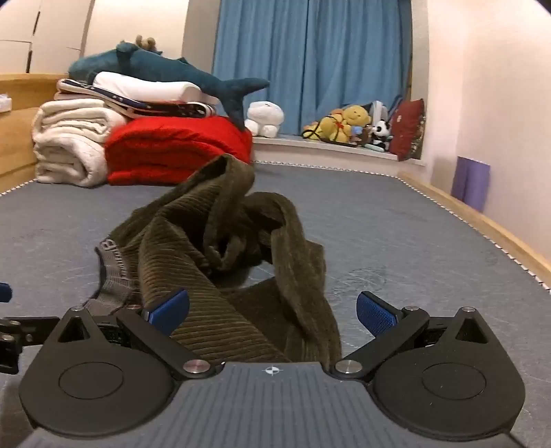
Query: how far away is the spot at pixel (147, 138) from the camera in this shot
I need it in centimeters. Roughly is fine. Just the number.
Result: 82
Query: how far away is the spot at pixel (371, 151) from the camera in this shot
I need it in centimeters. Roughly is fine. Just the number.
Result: 134
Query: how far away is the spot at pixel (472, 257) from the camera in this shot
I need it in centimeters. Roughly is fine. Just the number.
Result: 50
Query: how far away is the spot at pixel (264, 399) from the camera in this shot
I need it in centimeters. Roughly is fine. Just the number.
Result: 5
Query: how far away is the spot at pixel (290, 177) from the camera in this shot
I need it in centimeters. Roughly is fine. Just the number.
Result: 112
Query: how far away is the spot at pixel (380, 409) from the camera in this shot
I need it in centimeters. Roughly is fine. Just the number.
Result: 4
